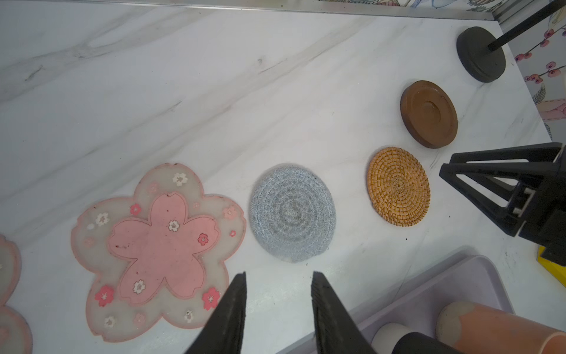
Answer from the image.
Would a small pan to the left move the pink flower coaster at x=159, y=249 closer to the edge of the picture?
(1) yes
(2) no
(2)
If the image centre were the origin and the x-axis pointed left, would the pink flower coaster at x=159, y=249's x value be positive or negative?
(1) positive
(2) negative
(1)
